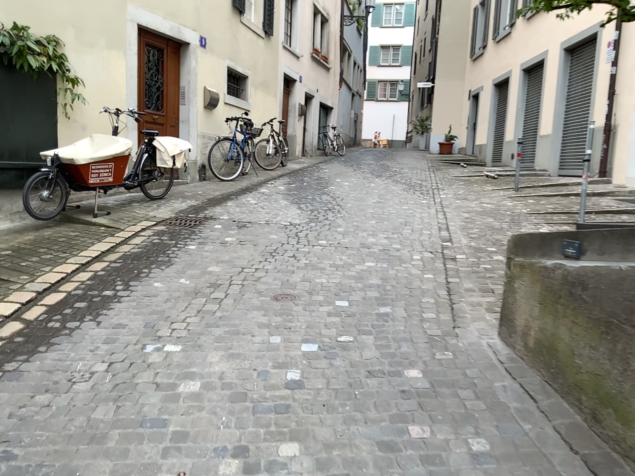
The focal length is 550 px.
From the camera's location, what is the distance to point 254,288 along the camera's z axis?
13.3 ft

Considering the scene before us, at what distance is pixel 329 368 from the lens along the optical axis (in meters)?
2.87

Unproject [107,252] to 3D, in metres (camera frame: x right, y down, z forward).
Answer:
(-1.82, 0.12, 4.77)

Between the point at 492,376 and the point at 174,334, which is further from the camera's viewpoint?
the point at 174,334

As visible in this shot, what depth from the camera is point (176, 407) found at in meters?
2.51

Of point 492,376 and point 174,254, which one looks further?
point 174,254

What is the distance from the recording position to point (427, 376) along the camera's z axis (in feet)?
9.18

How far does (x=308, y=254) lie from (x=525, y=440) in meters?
2.89

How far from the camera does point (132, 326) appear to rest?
11.0 ft

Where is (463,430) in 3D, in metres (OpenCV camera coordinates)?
(0.63, 0.82, 2.36)

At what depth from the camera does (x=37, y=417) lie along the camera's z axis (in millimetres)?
2427

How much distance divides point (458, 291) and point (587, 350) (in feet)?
5.38

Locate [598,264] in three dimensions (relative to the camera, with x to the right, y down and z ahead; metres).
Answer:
(1.21, 0.12, 2.38)

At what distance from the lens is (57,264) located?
4.40 meters

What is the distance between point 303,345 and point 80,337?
130 cm

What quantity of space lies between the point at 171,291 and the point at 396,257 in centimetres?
201

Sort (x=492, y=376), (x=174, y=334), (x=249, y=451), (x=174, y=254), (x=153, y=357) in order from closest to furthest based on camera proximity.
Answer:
(x=249, y=451) < (x=492, y=376) < (x=153, y=357) < (x=174, y=334) < (x=174, y=254)

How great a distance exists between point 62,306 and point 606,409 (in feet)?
10.5

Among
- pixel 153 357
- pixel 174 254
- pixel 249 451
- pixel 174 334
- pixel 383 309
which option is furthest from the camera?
pixel 174 254

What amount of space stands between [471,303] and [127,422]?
237cm

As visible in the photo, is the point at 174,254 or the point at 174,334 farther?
the point at 174,254

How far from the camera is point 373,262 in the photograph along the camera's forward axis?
474cm

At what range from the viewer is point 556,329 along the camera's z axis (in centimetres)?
266
